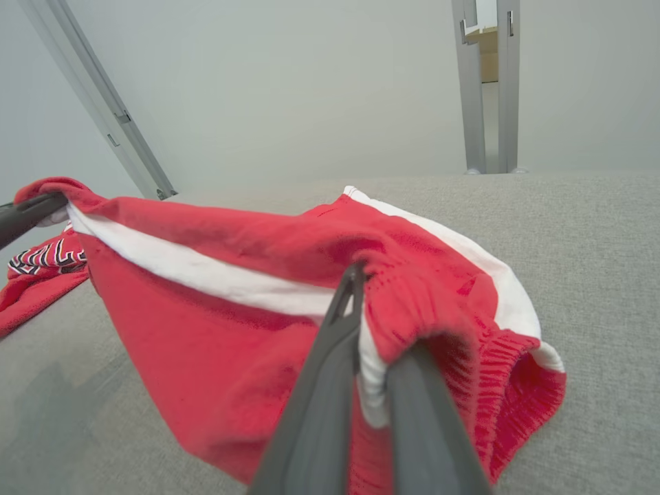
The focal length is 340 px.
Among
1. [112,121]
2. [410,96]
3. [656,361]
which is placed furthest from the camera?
[112,121]

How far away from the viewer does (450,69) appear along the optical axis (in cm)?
58.0

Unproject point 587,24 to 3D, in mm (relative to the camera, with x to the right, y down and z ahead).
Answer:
(375, -327, 451)

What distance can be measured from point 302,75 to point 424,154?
0.306 meters

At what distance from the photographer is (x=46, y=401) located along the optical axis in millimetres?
289

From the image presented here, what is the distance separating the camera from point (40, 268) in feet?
1.488

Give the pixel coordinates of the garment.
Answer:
(207,302)

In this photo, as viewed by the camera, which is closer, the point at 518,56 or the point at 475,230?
the point at 475,230

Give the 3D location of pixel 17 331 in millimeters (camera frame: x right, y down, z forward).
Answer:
(-355, 95, 400)

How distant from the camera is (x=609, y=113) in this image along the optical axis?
499mm

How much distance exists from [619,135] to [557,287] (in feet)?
1.619

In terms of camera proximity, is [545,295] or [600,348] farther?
[545,295]

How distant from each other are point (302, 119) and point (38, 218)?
62.9 centimetres

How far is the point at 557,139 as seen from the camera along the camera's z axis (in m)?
0.558

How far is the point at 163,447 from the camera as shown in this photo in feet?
0.699

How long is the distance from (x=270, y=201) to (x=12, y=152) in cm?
75.4

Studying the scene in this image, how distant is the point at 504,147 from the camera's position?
612mm

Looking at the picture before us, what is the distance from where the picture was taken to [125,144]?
1.042 m
